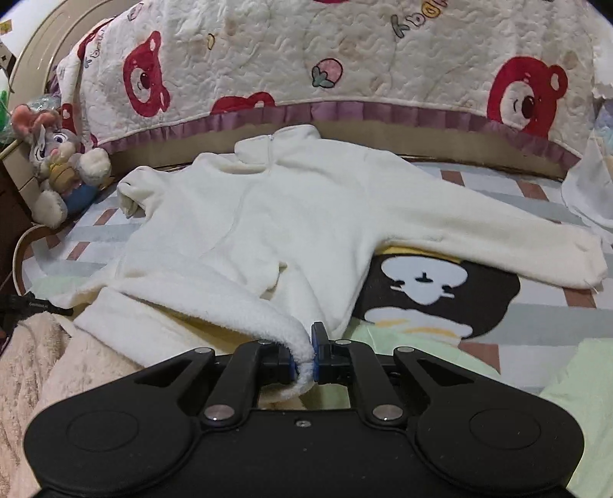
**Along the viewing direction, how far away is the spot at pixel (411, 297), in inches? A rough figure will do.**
13

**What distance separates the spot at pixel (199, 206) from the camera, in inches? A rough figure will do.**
21

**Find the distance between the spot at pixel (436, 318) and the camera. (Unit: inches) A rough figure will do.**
12

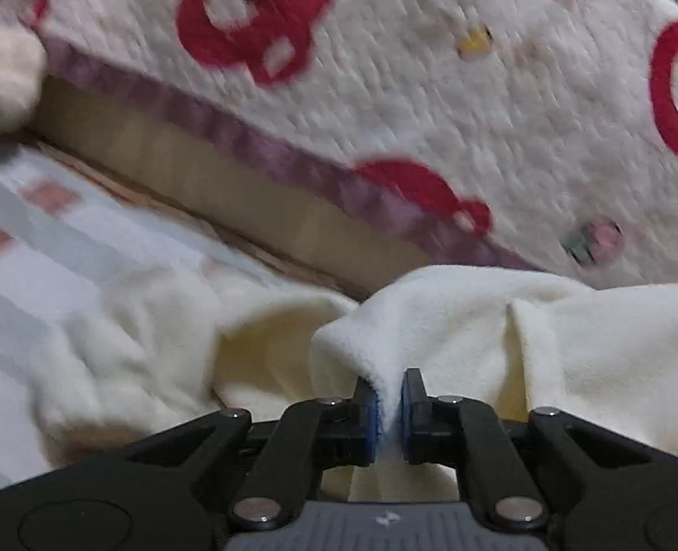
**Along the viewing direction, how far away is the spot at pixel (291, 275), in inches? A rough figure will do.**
21

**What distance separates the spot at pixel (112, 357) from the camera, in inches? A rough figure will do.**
9

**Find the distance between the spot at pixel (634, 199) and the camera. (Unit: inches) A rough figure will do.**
18

